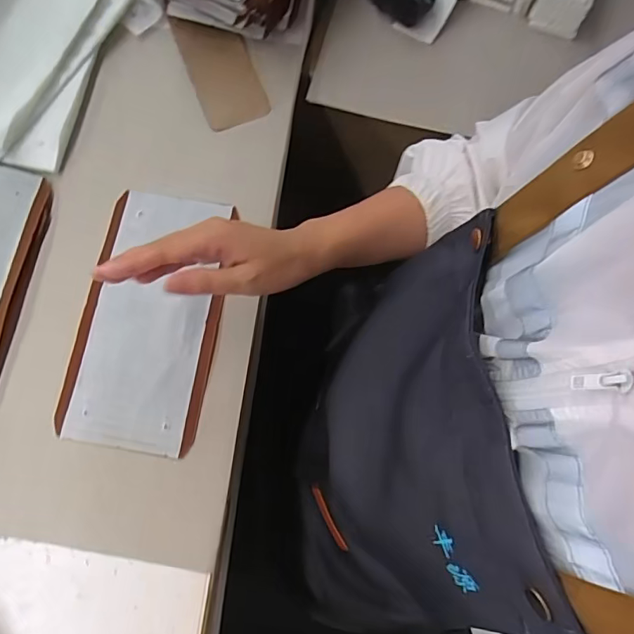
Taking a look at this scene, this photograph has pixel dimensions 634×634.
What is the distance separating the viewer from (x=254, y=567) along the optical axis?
0.58 m

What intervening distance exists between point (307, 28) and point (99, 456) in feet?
1.71

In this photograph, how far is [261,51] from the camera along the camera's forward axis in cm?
53.6

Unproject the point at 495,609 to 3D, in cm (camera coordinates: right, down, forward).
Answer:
(9.6, 16.2, 27.3)

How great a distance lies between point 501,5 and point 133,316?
1.899 feet

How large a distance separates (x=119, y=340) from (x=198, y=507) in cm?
17.0

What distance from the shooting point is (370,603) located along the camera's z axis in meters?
0.53

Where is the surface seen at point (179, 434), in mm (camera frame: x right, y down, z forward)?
(-126, 106, 417)

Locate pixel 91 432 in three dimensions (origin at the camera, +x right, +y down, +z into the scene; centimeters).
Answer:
(-20.5, 10.5, 40.8)

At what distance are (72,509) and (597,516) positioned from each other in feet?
1.24

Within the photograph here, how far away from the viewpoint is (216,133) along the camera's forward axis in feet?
1.67

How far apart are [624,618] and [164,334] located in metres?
0.37

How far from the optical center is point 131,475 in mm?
400

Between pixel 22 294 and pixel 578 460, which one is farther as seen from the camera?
pixel 22 294

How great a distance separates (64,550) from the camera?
38.2 cm

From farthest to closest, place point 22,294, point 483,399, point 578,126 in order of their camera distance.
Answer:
point 22,294 > point 578,126 > point 483,399

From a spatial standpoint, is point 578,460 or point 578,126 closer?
point 578,460

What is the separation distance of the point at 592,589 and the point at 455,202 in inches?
11.68

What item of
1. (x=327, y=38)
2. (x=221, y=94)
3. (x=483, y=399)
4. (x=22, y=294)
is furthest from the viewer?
(x=327, y=38)

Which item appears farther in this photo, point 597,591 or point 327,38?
point 327,38

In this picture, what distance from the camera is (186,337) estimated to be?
1.445 ft

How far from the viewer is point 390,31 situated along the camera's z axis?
1.974 ft

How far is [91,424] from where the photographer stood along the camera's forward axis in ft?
1.34
